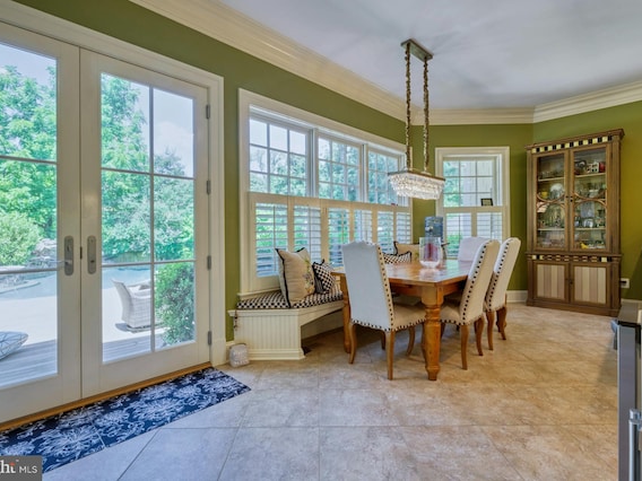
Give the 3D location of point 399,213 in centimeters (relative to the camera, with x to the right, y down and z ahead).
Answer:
(111, -37, 450)

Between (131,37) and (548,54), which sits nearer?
(131,37)

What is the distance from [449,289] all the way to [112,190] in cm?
259

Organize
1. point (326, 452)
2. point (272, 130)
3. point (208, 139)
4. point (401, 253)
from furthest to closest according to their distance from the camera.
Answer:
point (401, 253)
point (272, 130)
point (208, 139)
point (326, 452)

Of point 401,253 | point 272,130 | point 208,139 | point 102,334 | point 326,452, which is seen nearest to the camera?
point 326,452

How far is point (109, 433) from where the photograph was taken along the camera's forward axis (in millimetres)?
1777

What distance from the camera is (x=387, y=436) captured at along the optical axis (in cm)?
171

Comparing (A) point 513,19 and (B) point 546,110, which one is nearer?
(A) point 513,19

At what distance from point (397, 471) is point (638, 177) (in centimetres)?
478

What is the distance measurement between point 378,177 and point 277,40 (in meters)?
2.09

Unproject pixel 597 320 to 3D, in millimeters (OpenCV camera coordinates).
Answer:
(3315, 955, 3786)

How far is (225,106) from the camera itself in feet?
9.02

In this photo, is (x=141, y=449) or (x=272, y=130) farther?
(x=272, y=130)

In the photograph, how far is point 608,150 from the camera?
393 cm

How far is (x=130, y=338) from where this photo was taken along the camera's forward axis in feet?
7.47

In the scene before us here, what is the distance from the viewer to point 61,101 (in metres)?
2.00

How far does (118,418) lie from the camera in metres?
1.92

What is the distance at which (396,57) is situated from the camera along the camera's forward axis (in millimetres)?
3299

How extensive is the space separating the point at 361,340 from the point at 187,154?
2398mm

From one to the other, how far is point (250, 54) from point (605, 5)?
2931mm

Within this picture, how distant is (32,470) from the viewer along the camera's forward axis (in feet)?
4.87

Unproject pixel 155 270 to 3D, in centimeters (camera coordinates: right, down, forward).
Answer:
(-123, 22, 239)

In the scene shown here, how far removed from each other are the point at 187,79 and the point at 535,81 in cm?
396
